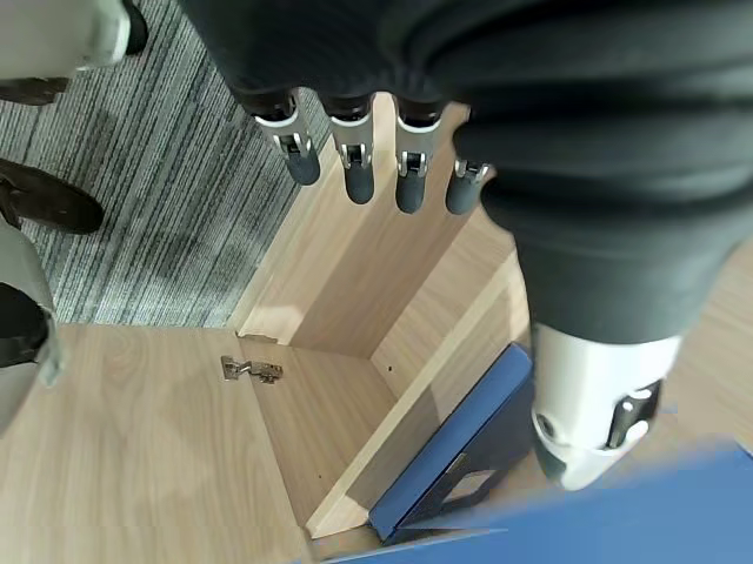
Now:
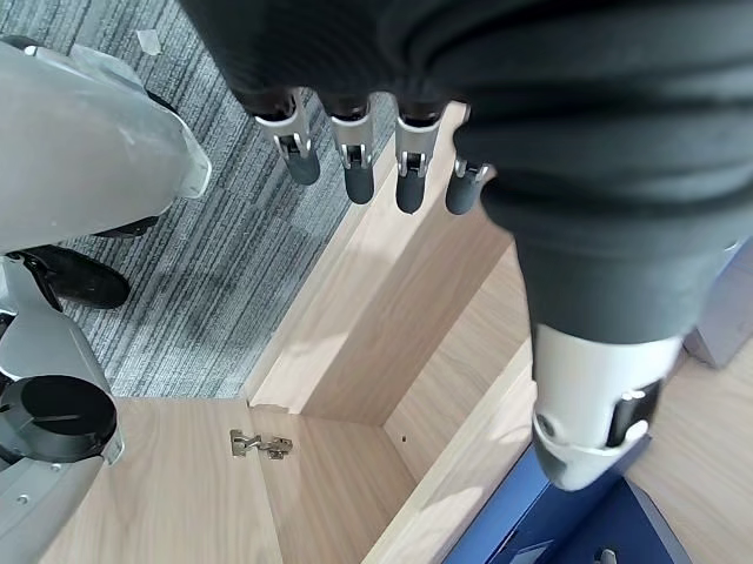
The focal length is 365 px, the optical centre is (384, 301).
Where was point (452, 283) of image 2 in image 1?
[439, 215]
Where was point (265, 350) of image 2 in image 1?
[250, 282]
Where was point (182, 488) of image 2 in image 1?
[177, 406]
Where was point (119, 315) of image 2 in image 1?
[95, 241]
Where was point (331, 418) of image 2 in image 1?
[319, 349]
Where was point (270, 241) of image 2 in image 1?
[249, 164]
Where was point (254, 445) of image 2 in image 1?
[245, 370]
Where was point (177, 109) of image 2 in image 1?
[141, 8]
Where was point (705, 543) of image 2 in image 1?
[664, 446]
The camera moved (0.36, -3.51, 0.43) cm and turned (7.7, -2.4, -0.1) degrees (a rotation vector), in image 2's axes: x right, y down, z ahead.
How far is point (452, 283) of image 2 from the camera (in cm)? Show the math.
In image 1: (439, 215)
Lens distortion: small
Without the rotation = (439, 215) rotated by (-7.7, 2.4, 0.1) degrees = (453, 265)
Shift in y = 265 − 283 = -18 px
Pixels from centre = 265 − 301 = -36 px
Depth = (focal length × move down − pixels from centre × move ahead) ÷ shift = (365 × (-3.51) − (-36) × 0.43) ÷ (-18) = (-1281.15 − (-15.48)) ÷ (-18) = -1265.67 ÷ (-18) = 70.3 cm
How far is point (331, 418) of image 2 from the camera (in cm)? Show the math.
In image 1: (319, 349)
Lens distortion: small
Without the rotation = (319, 349) rotated by (-7.7, 2.4, 0.1) degrees = (333, 400)
Shift in y = 400 − 418 = -18 px
Pixels from centre = 400 − 301 = 99 px
Depth = (focal length × move down − pixels from centre × move ahead) ÷ shift = (365 × (-3.51) − 99 × 0.43) ÷ (-18) = (-1281.15 − 42.57) ÷ (-18) = -1323.72 ÷ (-18) = 73.5 cm
